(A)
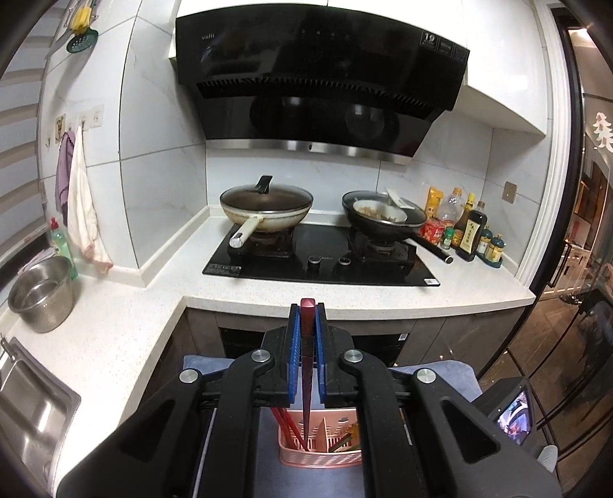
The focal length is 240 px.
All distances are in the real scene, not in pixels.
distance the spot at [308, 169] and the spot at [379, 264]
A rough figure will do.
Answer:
516 millimetres
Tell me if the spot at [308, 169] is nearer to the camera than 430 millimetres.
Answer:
No
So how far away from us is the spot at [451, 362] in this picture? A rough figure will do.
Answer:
479 millimetres
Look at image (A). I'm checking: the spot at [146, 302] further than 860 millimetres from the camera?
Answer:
No
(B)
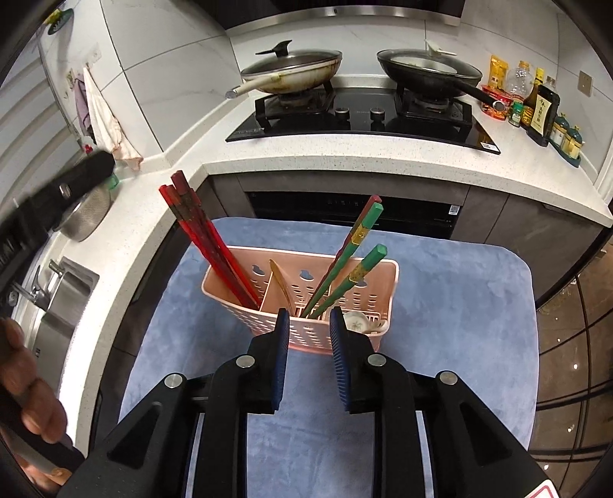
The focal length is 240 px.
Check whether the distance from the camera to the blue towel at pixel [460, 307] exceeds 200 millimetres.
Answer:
Yes
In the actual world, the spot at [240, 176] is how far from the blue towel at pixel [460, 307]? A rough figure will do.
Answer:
588 millimetres
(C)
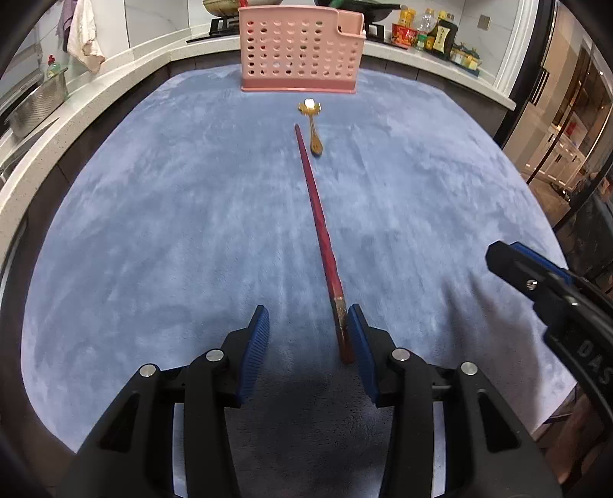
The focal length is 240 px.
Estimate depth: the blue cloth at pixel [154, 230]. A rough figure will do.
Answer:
161 millimetres
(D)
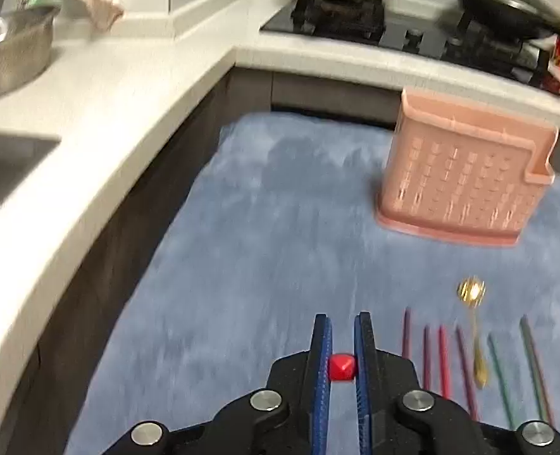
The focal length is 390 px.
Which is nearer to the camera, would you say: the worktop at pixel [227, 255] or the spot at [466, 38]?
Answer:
The worktop at pixel [227, 255]
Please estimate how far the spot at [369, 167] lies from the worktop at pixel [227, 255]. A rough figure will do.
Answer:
240 millimetres
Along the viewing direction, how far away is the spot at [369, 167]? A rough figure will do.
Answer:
517 millimetres
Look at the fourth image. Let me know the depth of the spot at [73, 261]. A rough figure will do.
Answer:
337 millimetres
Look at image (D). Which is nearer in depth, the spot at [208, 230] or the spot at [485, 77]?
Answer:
The spot at [208, 230]
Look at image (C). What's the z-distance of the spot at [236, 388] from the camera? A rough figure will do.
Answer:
65 millimetres
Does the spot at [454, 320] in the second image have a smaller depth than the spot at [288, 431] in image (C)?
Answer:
No
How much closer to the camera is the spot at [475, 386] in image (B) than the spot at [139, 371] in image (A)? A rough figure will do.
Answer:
101 millimetres
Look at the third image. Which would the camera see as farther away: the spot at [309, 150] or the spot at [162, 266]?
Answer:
The spot at [309, 150]
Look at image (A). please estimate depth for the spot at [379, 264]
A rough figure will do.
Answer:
786 millimetres
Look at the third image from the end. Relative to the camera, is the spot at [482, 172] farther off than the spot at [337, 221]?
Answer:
No
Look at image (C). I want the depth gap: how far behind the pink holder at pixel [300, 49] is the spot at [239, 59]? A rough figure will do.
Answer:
263 millimetres
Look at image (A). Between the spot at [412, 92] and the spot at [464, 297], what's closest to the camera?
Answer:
The spot at [412, 92]
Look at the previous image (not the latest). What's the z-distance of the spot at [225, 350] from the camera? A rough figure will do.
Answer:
82 millimetres
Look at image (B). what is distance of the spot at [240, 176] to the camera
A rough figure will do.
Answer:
600 millimetres
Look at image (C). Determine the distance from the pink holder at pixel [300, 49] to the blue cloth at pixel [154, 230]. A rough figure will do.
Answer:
306 millimetres
